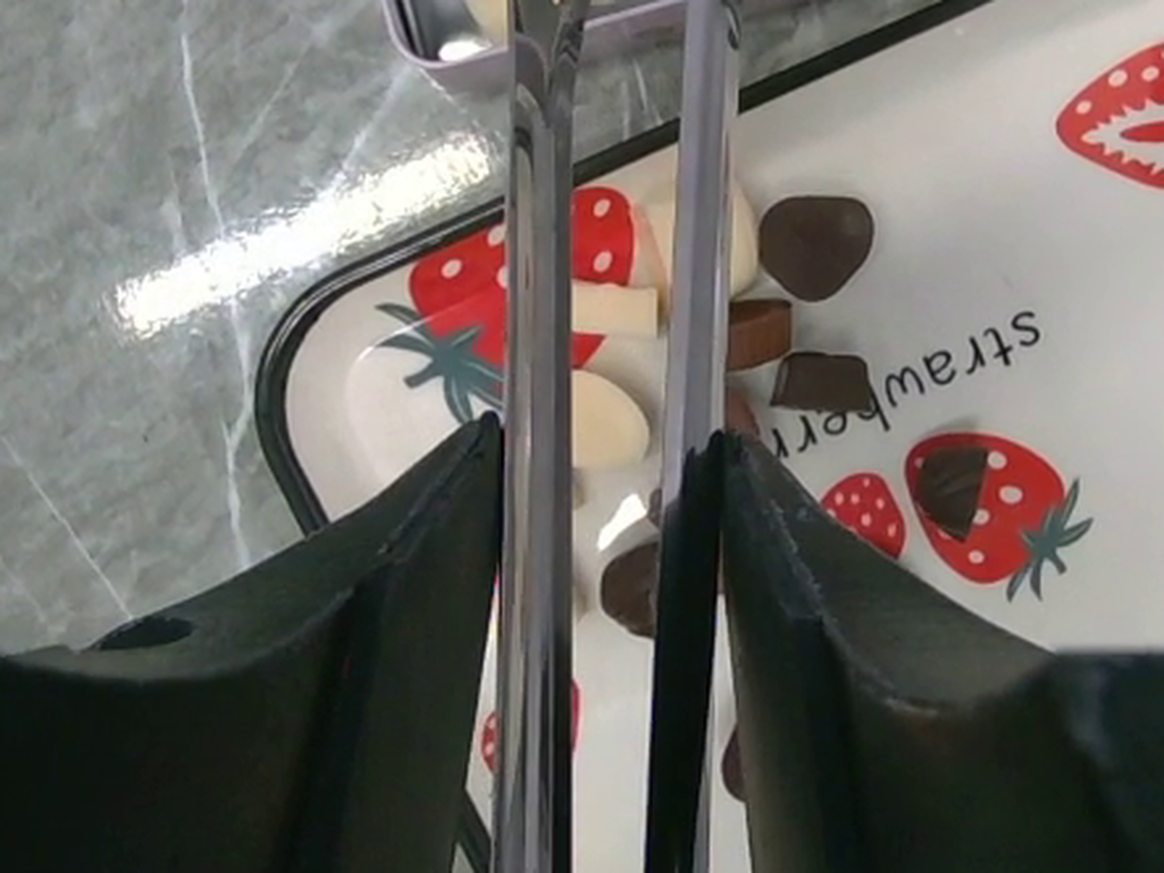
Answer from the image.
Would the horizontal pixel coordinate of the centre be larger than that of the strawberry-print tray at (1157, 282)? Answer: no
The strawberry-print tray at (1157, 282) sits toward which compass direction, west or east, if this photo was taken with the camera level and looking north? Answer: east
